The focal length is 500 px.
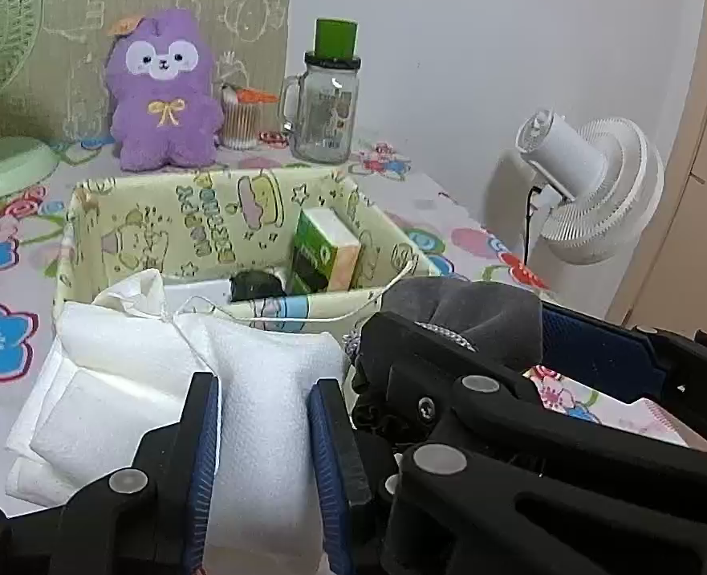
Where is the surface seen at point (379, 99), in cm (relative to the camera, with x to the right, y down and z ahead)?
(5.1, -30.3, 76.7)

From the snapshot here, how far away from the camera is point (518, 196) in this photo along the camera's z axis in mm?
1014

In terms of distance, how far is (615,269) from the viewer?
1295 mm

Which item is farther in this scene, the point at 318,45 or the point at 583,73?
the point at 583,73

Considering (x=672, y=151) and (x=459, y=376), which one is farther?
(x=672, y=151)

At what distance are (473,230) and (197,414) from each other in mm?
490

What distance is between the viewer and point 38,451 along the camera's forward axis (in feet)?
0.292

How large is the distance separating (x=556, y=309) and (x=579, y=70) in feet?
3.187

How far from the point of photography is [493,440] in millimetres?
72

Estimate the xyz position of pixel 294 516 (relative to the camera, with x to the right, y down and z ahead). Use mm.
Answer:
(-11, 51, 101)

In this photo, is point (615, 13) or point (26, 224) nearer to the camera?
point (26, 224)

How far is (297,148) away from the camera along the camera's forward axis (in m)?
0.631

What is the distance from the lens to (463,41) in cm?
76.1

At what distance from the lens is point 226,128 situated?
622 millimetres

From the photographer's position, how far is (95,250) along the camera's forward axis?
11.58 inches

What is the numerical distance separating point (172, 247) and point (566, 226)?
706 millimetres

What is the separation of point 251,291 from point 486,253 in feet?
0.956

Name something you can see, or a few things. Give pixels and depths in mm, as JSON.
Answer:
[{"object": "white cloth pouch", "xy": [256, 383], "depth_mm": 114}, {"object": "pale green cartoon-print fabric box", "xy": [175, 215], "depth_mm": 323}]
